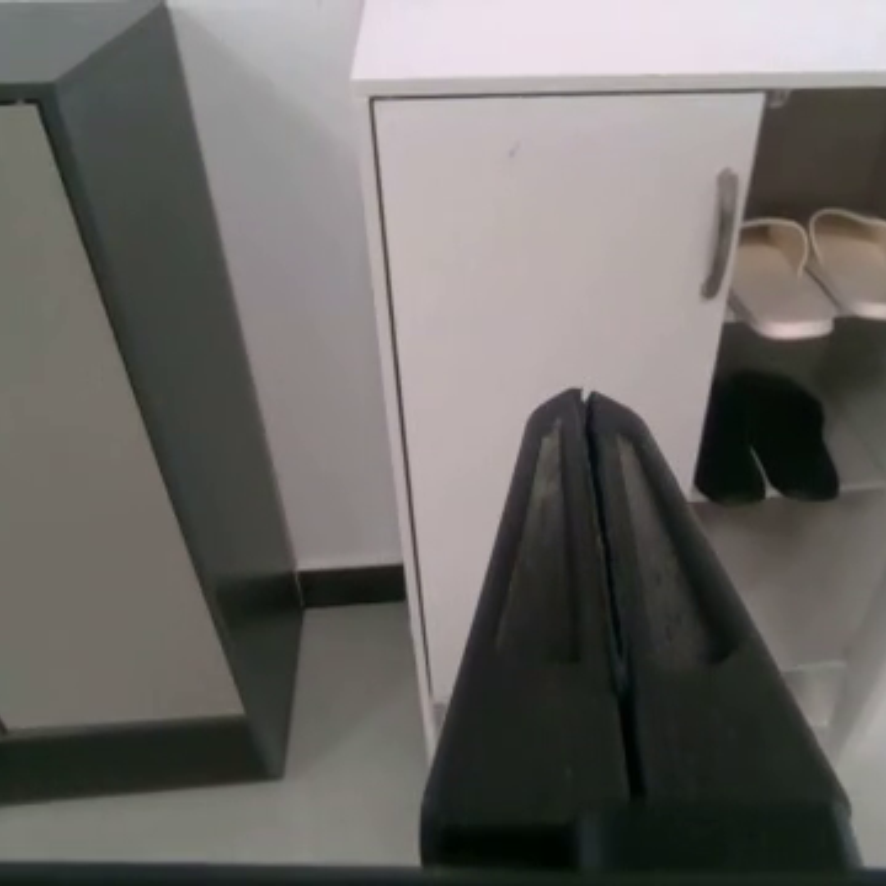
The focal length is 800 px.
The black slipper at (781,407) measures 8.5 cm across.
In camera coordinates, the black slipper at (781,407) has a depth of 91.8 cm.
